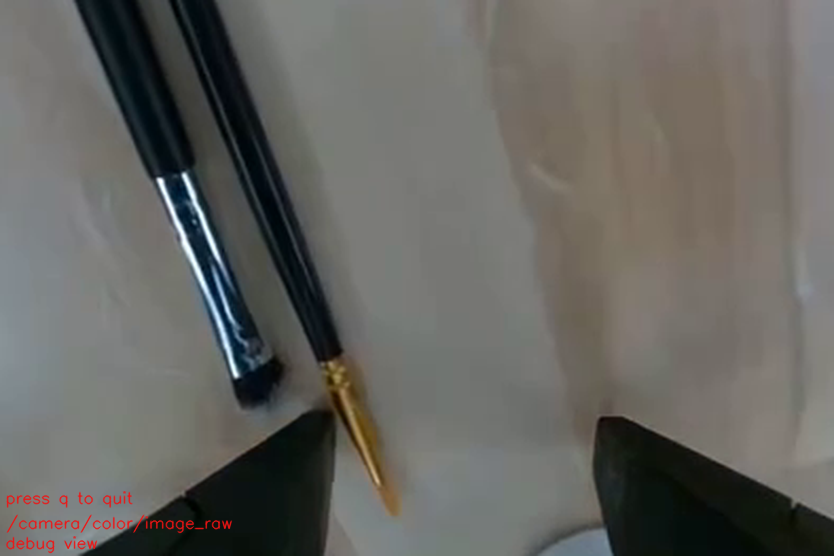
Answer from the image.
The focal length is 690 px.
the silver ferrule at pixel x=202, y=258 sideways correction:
Left by 4 cm.
